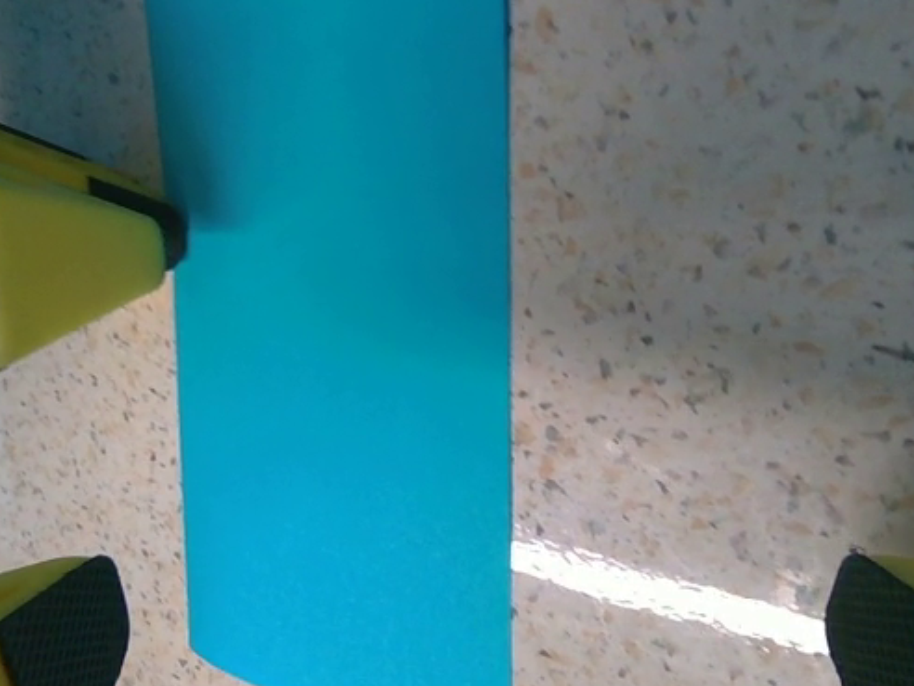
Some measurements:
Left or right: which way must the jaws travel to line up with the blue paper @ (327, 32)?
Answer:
Left
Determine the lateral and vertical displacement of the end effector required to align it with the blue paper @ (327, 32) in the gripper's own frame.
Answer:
2.9 centimetres left; 6.0 centimetres up
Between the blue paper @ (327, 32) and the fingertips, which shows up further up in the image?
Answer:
The blue paper @ (327, 32)
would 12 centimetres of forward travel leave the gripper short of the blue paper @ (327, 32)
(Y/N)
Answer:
N
